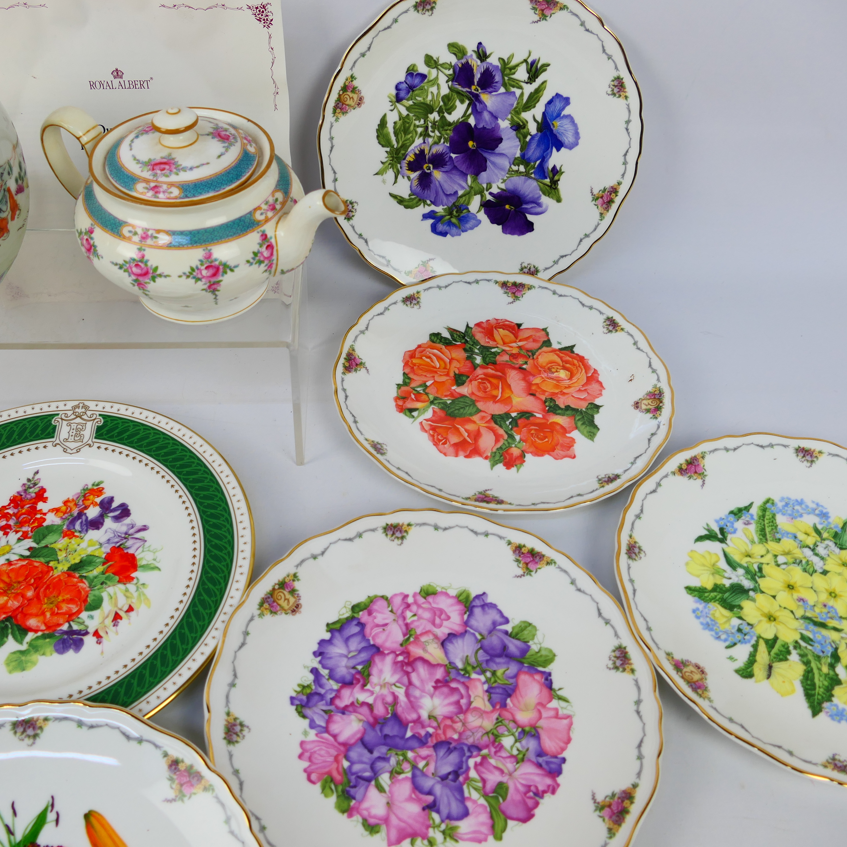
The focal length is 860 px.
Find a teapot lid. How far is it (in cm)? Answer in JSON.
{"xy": [180, 157], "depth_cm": 42.6}
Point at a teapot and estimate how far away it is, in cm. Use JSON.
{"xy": [185, 208], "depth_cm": 42.2}
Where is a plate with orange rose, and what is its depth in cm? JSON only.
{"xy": [28, 573], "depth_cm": 47.6}
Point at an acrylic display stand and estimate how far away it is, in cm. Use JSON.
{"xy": [11, 322], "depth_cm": 52.4}
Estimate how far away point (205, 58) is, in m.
0.530
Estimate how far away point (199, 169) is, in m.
0.423
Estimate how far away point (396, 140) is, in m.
0.608
